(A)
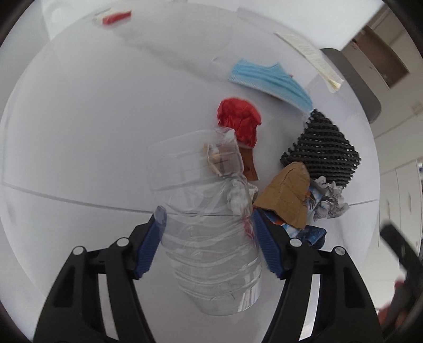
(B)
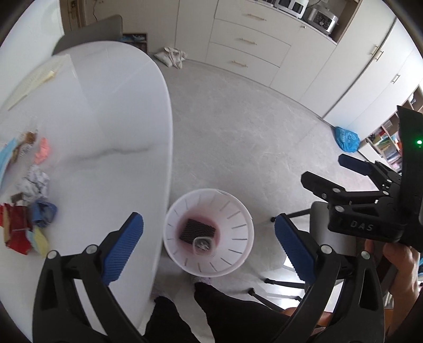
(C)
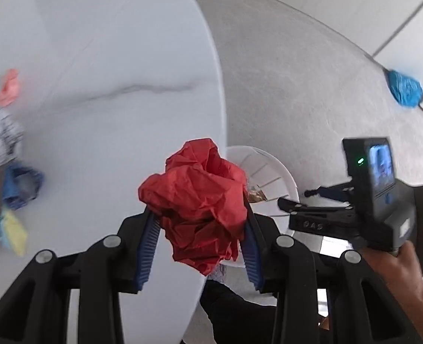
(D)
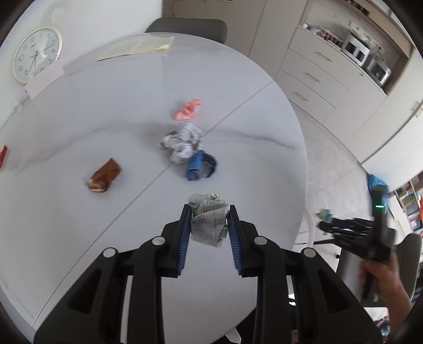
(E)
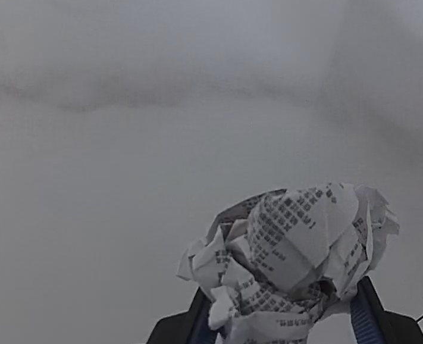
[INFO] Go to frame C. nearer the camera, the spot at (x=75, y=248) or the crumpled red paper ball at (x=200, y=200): The crumpled red paper ball at (x=200, y=200).
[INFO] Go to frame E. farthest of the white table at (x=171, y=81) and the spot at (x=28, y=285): The white table at (x=171, y=81).
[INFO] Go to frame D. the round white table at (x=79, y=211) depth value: 199 millimetres.
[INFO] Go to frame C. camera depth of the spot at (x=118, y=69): 236 millimetres.
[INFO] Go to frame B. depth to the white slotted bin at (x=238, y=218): 500 millimetres.
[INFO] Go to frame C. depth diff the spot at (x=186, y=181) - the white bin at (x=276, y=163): -393 millimetres.
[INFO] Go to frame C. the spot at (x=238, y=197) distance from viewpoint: 103 millimetres.
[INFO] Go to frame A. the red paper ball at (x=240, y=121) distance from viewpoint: 188 millimetres.
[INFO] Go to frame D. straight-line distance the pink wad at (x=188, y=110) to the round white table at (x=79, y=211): 267 millimetres.
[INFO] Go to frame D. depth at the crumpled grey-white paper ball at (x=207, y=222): 114 millimetres.
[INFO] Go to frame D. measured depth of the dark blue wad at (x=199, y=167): 233 millimetres.
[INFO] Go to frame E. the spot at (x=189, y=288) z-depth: 195 millimetres.
